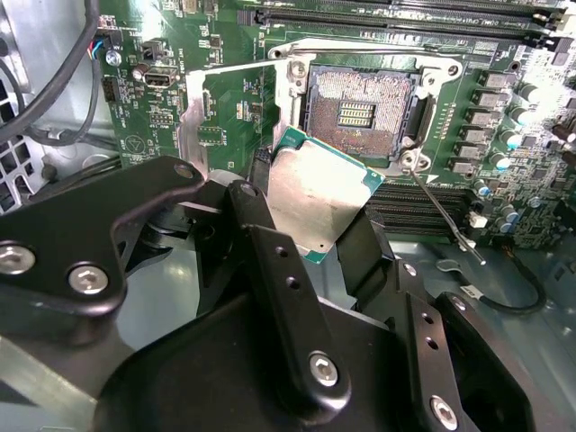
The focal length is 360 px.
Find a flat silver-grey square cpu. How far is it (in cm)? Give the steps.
Position in the image: (315, 184)
Edges: (272, 161), (351, 221)
Apparent span = √((351 − 272)² + (221 − 161)²) = 99 px
Actual span ≈ 4.3 cm
Distance = focal length × actual span ÷ apparent span = 360 × 4.3 ÷ 99 = 15.6 cm
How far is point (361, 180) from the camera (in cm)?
14.6
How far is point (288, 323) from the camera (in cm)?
7.0
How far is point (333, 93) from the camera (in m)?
0.194
